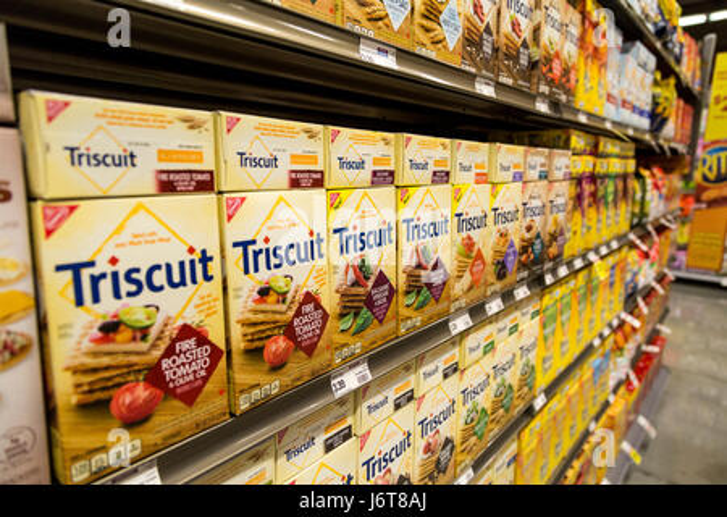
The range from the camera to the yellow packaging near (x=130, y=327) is 14.1 inches.
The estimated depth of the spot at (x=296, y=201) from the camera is 17.0 inches.
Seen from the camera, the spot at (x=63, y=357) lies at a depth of 13.3 inches.
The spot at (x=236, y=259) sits 15.8 inches from the camera.
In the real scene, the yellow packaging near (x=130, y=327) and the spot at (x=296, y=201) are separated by 6.4 inches, point to point.
